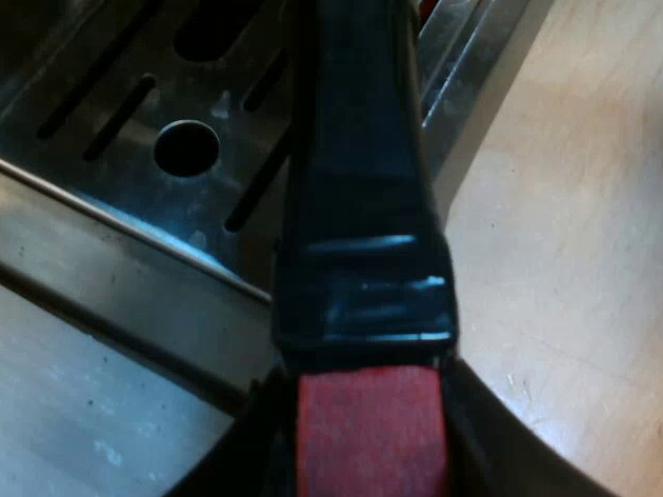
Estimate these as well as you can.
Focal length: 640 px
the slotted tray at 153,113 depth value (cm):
19.6
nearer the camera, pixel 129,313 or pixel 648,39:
pixel 129,313
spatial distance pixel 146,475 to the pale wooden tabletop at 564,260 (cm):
16.3
